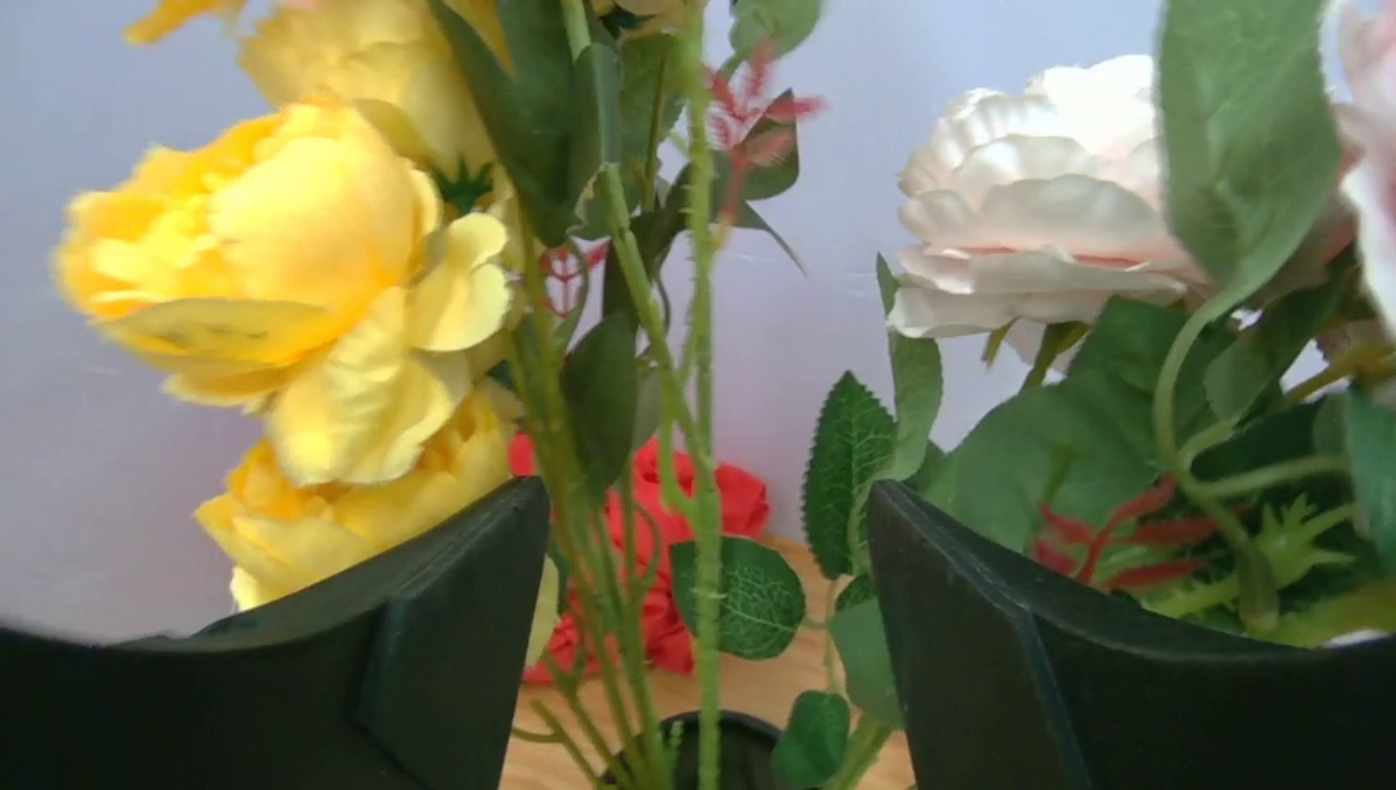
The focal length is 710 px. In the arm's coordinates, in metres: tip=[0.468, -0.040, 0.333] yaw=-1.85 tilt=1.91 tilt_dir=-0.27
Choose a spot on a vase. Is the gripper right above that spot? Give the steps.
Vase: at (748, 749)
Where the gripper would land: (698, 643)
Offset right in the picture ≈ 0.017 m
Offset up in the picture ≈ 0.013 m, ignoring height (the point only appears below the landing spot because of the viewpoint)
Picture right, in the arm's axes = (cos(yaw), sin(yaw)) = (cos(-1.85), sin(-1.85)) = (-0.276, -0.961)
Picture up, in the arm's axes = (-sin(yaw), cos(yaw)) = (0.961, -0.276)
Move = offset right · picture right + offset up · picture up = 0.017 · (-0.276, -0.961) + 0.013 · (0.961, -0.276) = (0.008, -0.020) m
Goal = tip + move = (0.468, -0.040) + (0.008, -0.020) = (0.476, -0.060) m
Length of the move = √(0.008² + (-0.020)²) = 0.022 m
Lined up (within 0.02 m)? 0.022 ≥ 0.02, so no
